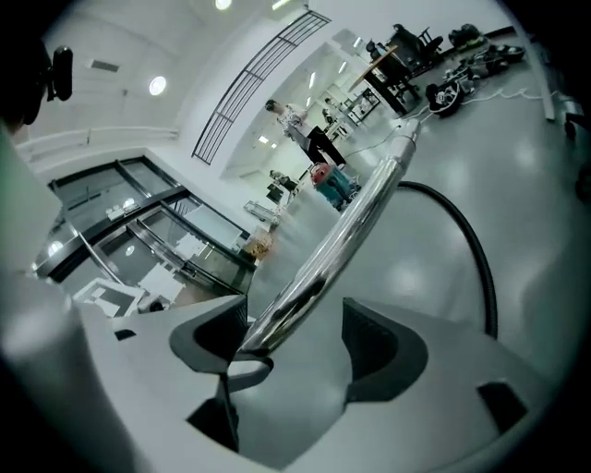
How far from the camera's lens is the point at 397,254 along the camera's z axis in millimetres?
587

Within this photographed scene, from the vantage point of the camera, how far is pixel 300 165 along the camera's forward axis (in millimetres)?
8519

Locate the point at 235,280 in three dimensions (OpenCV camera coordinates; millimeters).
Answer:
(-1058, 923, 2437)

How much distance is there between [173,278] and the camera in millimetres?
1671

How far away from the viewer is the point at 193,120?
3298 mm

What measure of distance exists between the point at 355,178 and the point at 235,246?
9.191 ft

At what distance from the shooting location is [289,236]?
7.766 ft

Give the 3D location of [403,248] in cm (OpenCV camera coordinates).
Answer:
(54.7, 8.7, 57.4)

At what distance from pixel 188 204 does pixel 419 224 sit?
4.157m

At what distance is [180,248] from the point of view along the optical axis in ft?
6.793

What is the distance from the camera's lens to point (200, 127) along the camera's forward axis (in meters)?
3.414

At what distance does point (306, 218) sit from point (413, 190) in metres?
1.595

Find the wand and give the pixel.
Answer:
(359, 223)

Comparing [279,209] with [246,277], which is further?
[279,209]

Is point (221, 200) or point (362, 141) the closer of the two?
point (362, 141)

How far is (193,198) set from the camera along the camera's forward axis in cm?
323.9

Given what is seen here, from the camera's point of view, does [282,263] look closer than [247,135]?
Yes

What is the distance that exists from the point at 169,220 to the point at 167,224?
5.76 inches
